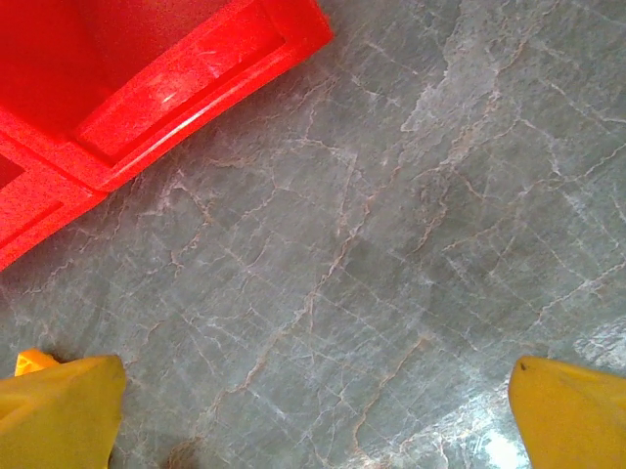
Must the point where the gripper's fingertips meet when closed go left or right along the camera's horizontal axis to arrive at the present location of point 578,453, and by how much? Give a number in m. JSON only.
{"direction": "right", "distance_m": 0.049}

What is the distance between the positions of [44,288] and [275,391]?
15.7 centimetres

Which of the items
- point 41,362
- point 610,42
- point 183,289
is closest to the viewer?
point 610,42

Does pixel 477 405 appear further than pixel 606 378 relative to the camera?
Yes

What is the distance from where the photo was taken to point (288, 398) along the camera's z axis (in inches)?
7.19

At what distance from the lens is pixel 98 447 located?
3.27 inches

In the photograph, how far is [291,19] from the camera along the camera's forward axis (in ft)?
0.415

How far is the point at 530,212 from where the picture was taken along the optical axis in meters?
0.143

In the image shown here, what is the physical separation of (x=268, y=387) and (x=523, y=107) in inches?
6.46

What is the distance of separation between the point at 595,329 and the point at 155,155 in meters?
0.185

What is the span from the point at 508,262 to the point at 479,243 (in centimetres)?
1.3

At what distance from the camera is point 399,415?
0.166m

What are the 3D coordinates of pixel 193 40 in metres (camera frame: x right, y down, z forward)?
(-0.043, -0.066, 0.131)

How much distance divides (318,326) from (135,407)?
0.407 feet

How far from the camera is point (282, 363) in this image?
0.597 ft

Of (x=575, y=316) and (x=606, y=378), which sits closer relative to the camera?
(x=606, y=378)

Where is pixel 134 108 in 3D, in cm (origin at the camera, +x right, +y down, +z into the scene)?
(-6.9, -4.6, 14.4)

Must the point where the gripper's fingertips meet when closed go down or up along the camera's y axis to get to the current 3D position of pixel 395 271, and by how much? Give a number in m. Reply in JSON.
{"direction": "up", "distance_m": 0.018}

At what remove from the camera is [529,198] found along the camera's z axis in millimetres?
143

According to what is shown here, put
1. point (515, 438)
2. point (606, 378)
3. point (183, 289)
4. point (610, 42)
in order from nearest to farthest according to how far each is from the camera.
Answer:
point (606, 378) → point (610, 42) → point (515, 438) → point (183, 289)

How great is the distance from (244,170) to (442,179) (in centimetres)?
8.9

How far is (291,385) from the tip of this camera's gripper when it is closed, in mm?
97

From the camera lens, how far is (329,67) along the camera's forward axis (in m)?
0.162

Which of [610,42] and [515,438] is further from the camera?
[515,438]

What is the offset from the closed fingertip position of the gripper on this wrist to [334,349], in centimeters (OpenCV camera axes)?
(0.7, 1.8, 8.0)

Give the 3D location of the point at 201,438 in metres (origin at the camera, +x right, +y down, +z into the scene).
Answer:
(-0.062, 0.110, 0.201)

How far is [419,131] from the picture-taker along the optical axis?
15.3 cm
